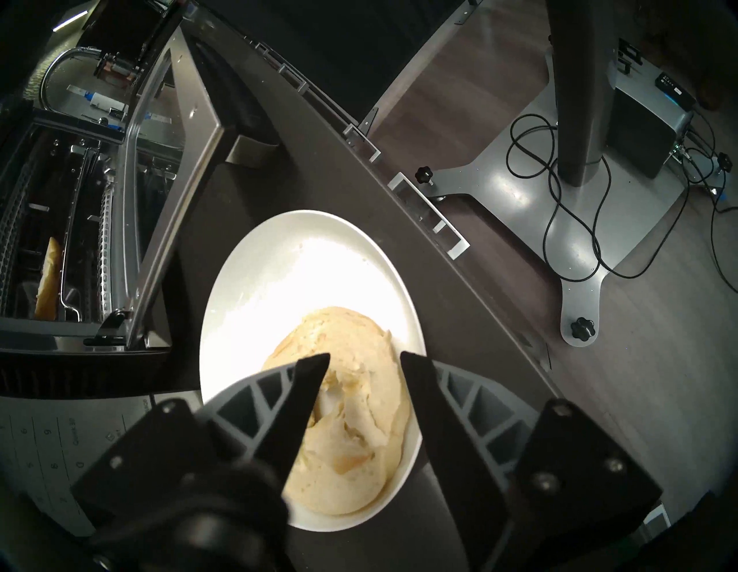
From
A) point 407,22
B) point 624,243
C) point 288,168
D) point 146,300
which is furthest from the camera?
point 407,22

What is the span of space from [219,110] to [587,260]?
0.885m

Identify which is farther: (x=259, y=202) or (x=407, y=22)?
(x=407, y=22)

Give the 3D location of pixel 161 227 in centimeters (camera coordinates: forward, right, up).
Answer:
(15.1, -12.0, 3.4)

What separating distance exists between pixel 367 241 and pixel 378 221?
1.9 centimetres

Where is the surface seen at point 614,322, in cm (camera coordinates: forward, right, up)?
(67.8, 68.3, -10.5)

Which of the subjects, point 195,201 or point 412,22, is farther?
point 412,22

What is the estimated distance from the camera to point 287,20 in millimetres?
801

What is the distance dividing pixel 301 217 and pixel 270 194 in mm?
65

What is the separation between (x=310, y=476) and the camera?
131 millimetres

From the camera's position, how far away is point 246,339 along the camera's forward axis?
19.3cm

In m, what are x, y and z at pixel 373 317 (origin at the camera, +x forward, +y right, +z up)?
(0.144, 0.004, -0.017)

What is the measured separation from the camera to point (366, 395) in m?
0.123

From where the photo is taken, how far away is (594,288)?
0.682 metres

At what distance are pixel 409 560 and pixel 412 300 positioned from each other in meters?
0.136

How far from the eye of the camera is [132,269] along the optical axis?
219 mm

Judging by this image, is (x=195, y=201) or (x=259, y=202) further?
(x=259, y=202)

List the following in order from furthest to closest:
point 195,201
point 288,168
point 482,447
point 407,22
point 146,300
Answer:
1. point 407,22
2. point 288,168
3. point 146,300
4. point 195,201
5. point 482,447

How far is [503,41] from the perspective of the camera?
3.127 feet

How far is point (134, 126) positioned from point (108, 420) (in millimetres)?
409

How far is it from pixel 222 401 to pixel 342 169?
15.1cm

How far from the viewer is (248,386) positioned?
0.297ft

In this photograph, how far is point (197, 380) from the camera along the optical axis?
239mm
